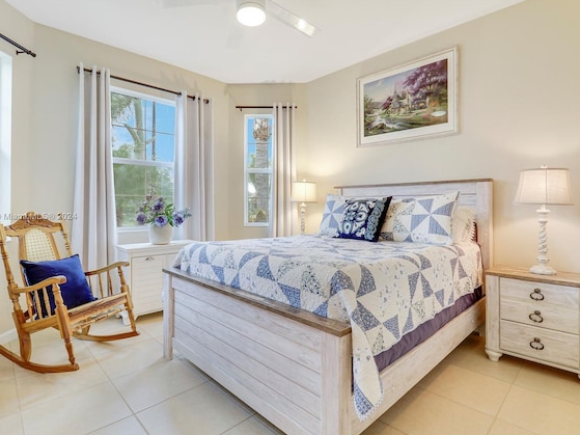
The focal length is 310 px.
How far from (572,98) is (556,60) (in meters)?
0.31

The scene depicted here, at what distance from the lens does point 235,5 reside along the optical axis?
2.48m

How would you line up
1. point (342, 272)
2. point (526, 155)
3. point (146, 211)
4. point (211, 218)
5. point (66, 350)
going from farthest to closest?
point (211, 218), point (146, 211), point (526, 155), point (66, 350), point (342, 272)

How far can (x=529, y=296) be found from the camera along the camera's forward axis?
214cm

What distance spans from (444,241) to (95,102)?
3275mm

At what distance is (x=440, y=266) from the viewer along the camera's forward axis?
6.40 feet

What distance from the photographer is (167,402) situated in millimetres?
1712

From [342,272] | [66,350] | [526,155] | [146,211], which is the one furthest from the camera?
[146,211]

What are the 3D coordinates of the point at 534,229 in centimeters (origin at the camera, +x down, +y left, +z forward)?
(10, -188, 250)

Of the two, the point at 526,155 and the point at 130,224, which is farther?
the point at 130,224

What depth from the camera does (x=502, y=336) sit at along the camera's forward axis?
2242 mm

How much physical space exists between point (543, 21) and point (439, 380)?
2.73 m

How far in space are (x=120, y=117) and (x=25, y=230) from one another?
60.7 inches

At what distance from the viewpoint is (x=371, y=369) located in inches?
48.1

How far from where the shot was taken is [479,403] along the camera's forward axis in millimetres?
1784

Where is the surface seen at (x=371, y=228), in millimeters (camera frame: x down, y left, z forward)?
(92, -651, 2539)

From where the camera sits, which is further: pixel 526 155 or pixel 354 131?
pixel 354 131

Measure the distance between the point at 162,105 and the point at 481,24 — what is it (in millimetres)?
3246

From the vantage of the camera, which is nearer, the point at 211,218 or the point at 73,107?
the point at 73,107

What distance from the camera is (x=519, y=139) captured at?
2.58 m

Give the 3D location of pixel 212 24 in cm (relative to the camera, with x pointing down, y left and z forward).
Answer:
(-172, 70, 275)

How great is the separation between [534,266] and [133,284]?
323 cm

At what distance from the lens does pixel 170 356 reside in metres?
2.19
